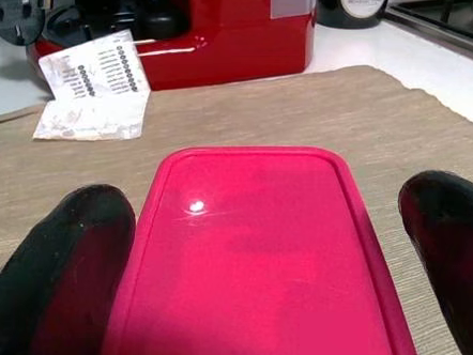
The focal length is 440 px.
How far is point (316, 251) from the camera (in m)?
0.103
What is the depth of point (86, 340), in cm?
7.5
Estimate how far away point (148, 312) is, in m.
0.089
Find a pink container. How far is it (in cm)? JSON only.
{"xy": [256, 307], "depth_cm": 9.0}
